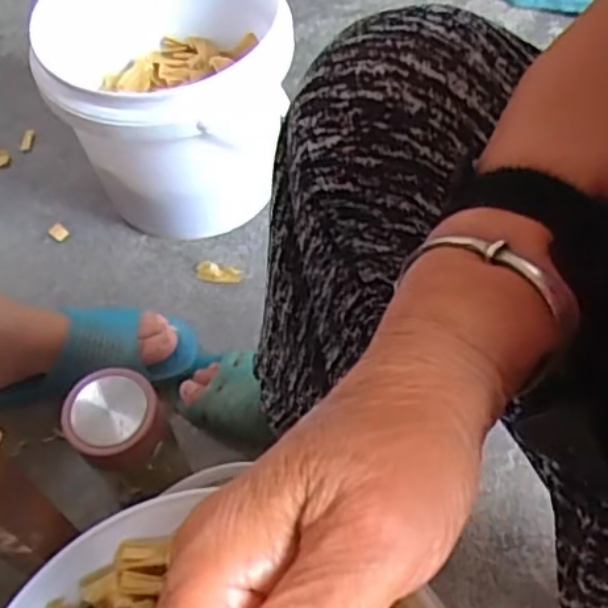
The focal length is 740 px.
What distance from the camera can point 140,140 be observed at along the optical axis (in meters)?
0.674

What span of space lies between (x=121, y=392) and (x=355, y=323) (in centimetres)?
19.8

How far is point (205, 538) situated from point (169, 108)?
0.536m

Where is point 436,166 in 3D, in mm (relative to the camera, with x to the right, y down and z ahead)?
(56, -58, 313)

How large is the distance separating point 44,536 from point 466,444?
308mm

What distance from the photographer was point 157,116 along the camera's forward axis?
0.647 metres

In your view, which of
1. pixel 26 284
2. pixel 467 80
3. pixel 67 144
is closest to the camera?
pixel 467 80

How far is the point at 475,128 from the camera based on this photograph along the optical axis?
307 millimetres

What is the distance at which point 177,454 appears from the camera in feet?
2.101

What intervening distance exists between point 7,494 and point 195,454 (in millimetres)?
316

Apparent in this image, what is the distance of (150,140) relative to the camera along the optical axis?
67.4 cm

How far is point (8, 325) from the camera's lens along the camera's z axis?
0.671m

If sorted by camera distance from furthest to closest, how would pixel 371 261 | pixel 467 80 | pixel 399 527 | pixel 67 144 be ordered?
pixel 67 144
pixel 371 261
pixel 467 80
pixel 399 527

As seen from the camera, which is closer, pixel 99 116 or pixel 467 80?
pixel 467 80

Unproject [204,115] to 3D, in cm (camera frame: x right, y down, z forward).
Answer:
(-8.9, -16.9, 65.9)

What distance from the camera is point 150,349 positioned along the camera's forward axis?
709 millimetres

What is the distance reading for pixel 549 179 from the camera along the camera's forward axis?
244 millimetres

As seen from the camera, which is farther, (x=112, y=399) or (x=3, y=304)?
(x=3, y=304)

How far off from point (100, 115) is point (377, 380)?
541 mm

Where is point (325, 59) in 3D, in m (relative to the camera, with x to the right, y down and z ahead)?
(0.010, -0.109, 0.329)

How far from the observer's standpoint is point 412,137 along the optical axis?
1.015 ft

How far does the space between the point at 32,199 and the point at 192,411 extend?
0.358 meters
